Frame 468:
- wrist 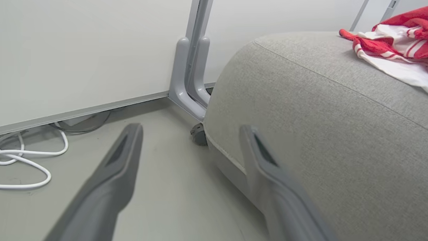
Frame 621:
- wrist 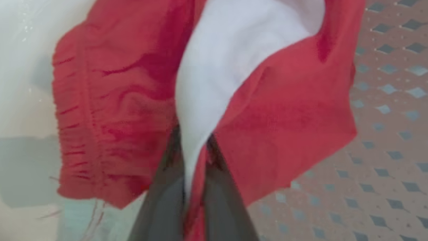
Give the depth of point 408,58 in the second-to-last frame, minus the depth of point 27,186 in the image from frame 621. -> 26.4 centimeters
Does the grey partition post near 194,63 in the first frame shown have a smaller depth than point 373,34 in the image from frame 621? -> no
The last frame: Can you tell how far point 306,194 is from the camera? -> 16.6 centimeters
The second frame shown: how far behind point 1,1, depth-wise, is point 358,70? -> 4.2 centimeters
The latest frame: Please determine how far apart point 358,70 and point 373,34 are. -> 2.4 centimeters
